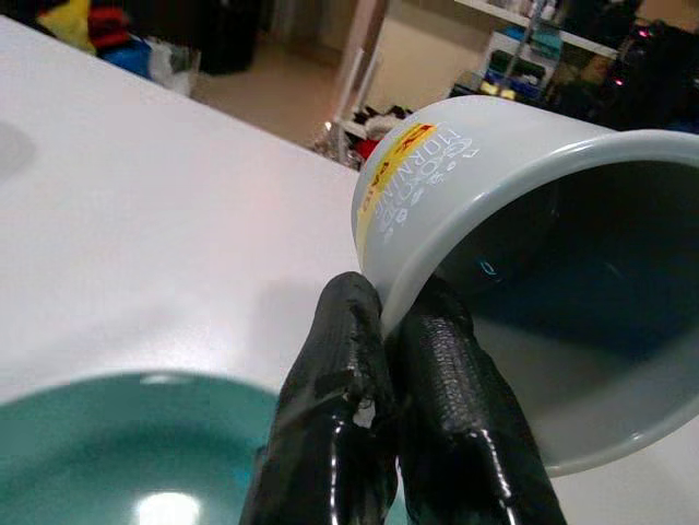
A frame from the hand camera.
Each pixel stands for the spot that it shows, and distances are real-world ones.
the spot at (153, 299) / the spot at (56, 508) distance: 0.136 m
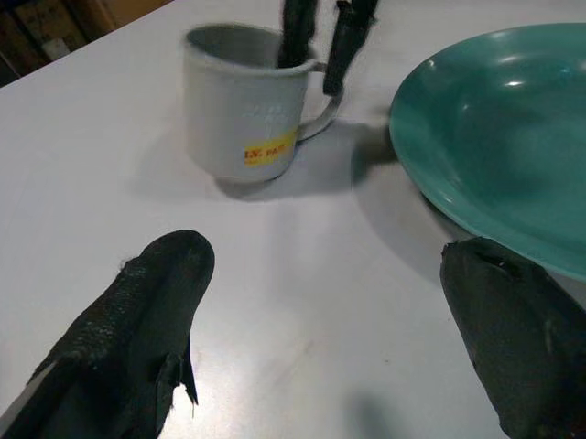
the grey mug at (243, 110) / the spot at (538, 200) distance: 0.187 m
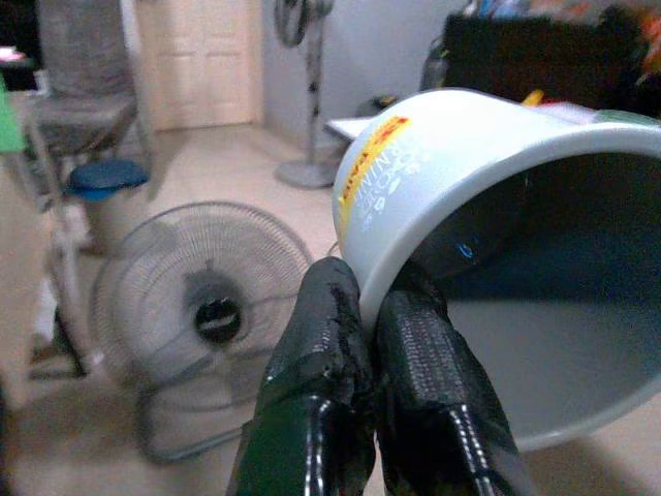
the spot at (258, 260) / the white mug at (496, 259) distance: 0.729 m
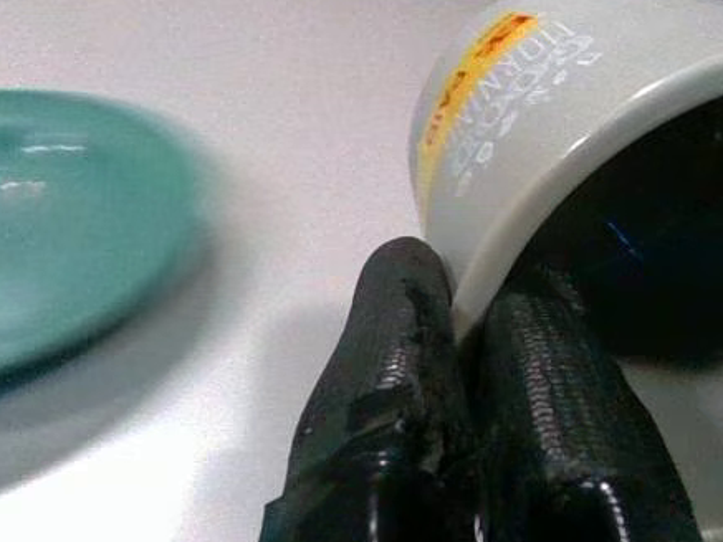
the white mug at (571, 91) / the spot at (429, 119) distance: 0.039 m
